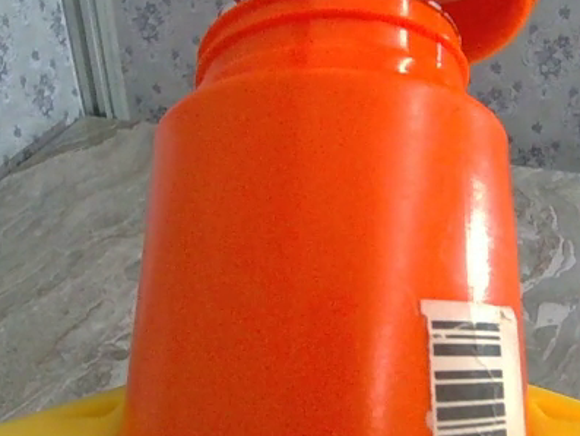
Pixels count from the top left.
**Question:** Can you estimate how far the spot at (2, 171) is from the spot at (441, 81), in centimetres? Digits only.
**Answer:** 60.8

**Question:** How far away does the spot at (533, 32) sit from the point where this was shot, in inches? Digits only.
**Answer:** 23.2

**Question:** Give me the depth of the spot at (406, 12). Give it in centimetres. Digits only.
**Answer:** 7.3

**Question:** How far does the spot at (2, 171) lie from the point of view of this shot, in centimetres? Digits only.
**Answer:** 59.6

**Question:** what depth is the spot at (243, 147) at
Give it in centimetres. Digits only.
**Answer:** 6.3

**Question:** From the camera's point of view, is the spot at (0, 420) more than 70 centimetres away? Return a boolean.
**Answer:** False

